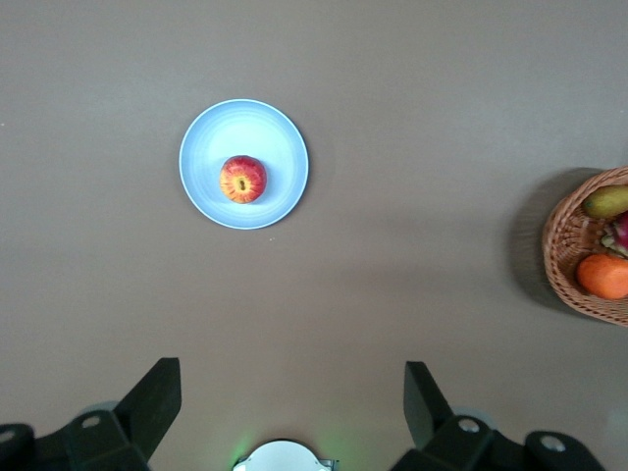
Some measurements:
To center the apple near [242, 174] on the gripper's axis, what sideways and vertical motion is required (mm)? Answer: You'd move 98 mm left and 123 mm up.
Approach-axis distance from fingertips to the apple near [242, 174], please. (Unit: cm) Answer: Close to 39.8 cm.
